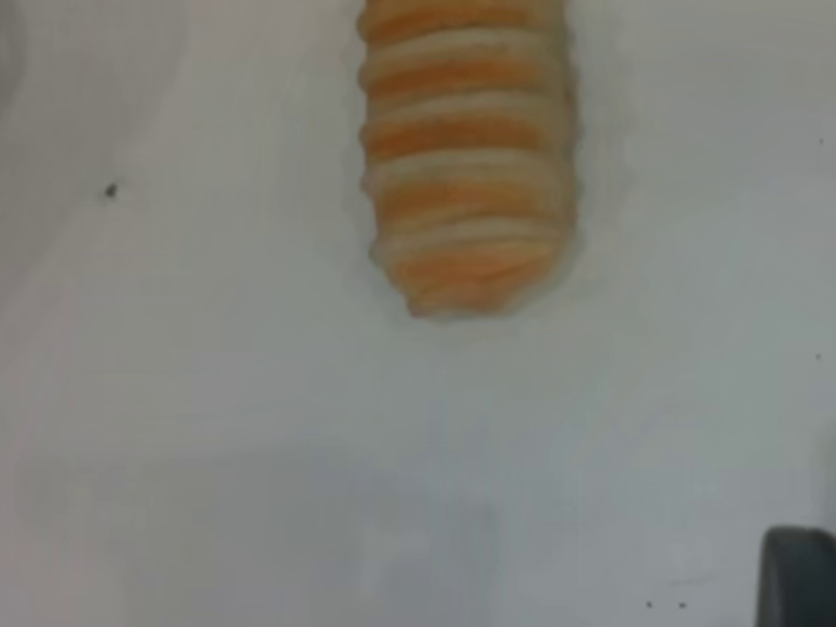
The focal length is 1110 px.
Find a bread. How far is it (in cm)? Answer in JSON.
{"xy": [468, 184], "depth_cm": 31.3}
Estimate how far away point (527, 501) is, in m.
0.336
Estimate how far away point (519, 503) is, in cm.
33.6
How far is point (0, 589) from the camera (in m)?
0.364
